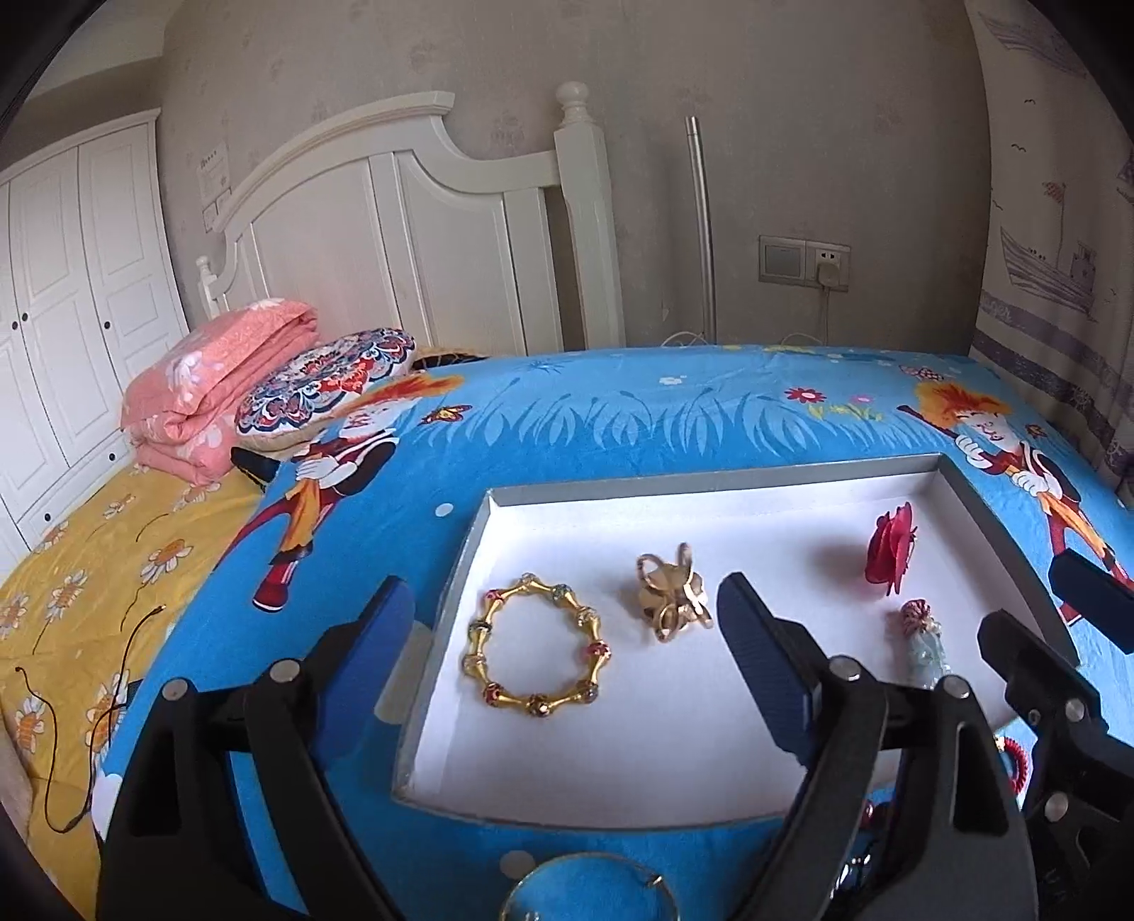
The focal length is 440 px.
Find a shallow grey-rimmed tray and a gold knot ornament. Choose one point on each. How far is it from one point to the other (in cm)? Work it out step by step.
Shallow grey-rimmed tray: at (453, 588), depth: about 18.7 cm
Gold knot ornament: at (670, 591), depth: about 18.5 cm
Gap in the image plane: about 9.7 cm
Depth gap = 18.7 - 18.5 = 0.2 cm
Distance = sqrt(gap in the image plane^2 + depth gap^2) = sqrt(9.7^2 + 0.2^2) = 9.7 cm
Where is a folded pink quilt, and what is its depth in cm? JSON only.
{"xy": [212, 382], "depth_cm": 72.9}
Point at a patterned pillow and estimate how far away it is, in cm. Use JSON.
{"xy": [327, 375], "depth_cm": 62.1}
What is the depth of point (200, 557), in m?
0.52
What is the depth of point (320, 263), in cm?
92.8
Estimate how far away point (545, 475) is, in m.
0.30
